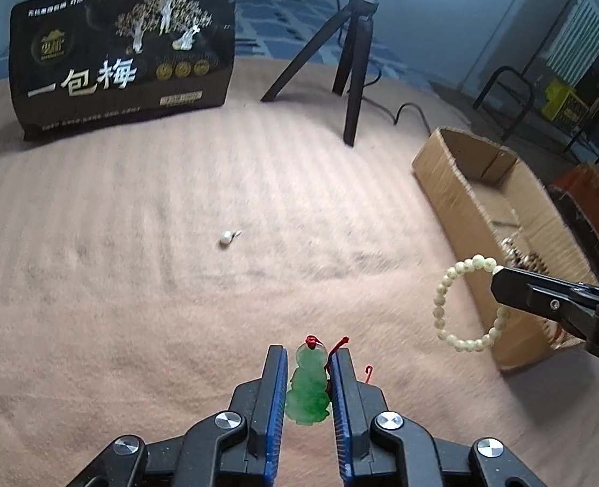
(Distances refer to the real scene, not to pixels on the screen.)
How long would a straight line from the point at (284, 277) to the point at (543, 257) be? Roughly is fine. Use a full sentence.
The segment joining the point at (284, 277) and the point at (543, 257) has a length of 34cm.

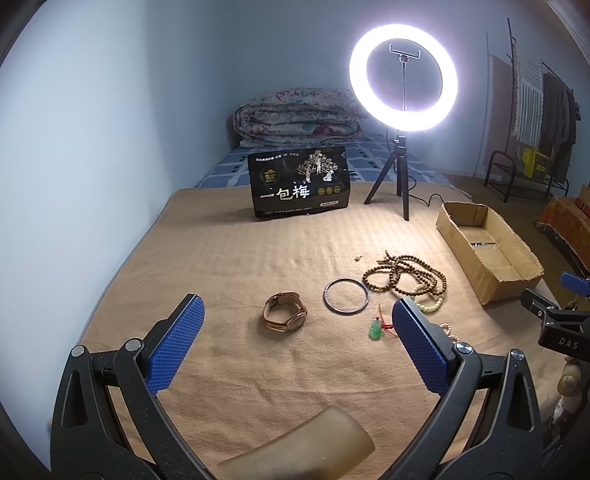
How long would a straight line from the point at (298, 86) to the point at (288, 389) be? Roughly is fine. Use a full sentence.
The segment joining the point at (298, 86) and the point at (288, 389) has a length of 164cm.

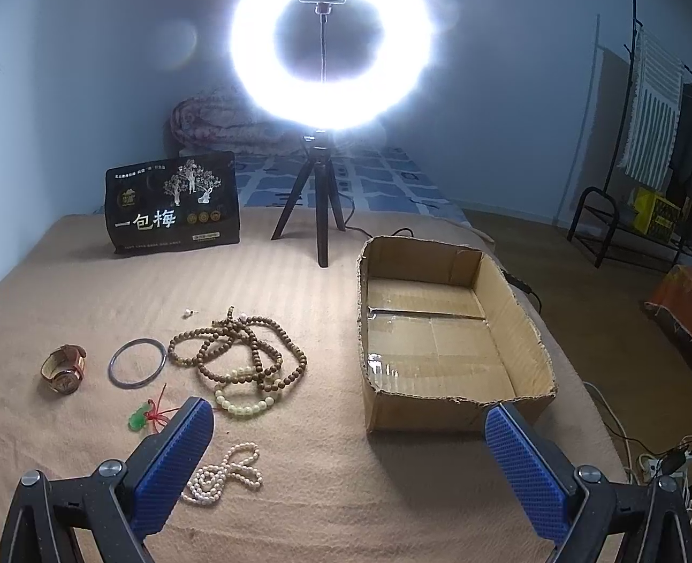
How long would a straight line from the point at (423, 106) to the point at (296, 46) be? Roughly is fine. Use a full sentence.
The segment joining the point at (423, 106) and the point at (296, 46) has a length of 141cm.

